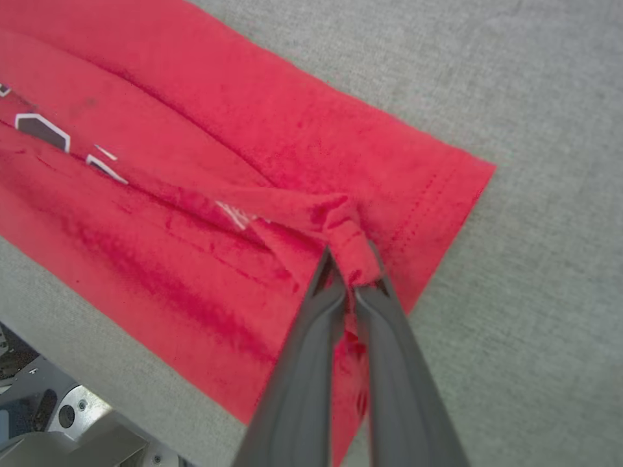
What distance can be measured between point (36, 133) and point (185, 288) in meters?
0.124

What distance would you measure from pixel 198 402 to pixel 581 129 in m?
0.207

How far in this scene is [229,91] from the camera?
0.154 m

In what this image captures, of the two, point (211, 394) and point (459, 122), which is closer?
point (459, 122)

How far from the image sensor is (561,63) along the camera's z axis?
117mm

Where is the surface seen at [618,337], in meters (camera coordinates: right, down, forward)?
(0.117, 0.040, 0.106)

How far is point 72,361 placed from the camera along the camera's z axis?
0.590 ft

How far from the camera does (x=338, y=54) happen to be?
138 mm

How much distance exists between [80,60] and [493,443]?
0.266m

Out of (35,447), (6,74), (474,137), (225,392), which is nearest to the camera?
(474,137)

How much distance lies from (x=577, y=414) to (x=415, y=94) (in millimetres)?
143

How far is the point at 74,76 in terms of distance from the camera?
17.2 centimetres

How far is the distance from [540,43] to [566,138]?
0.043 m

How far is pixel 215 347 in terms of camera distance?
15.2 cm

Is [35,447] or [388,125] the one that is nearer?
[388,125]

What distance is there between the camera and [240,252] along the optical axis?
15.0cm

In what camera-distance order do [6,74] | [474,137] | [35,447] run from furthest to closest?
[35,447] → [6,74] → [474,137]

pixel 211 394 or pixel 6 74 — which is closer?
pixel 211 394

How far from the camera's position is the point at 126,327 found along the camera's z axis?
0.167 metres

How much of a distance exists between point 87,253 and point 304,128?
0.126 m

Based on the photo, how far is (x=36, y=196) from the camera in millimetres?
177

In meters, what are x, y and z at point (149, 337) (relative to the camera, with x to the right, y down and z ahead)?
(-0.079, 0.051, 0.163)

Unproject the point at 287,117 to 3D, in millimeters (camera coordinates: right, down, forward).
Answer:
(-11, -53, 145)
